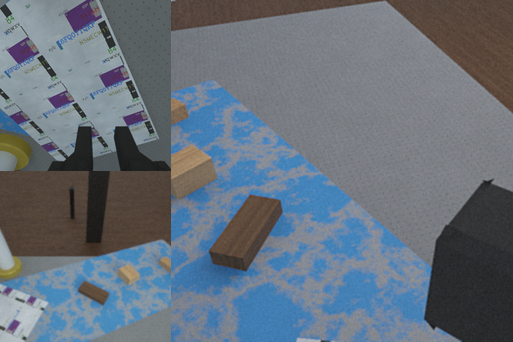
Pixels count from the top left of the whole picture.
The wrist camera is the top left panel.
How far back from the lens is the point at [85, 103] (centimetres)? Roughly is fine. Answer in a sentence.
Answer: The point at [85, 103] appears at a camera distance of 24 cm.
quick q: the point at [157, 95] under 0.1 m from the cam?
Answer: Nope.
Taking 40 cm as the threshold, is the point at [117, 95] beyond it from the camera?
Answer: Nope.
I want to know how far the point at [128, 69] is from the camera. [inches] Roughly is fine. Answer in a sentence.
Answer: The depth of the point at [128, 69] is 8 in.
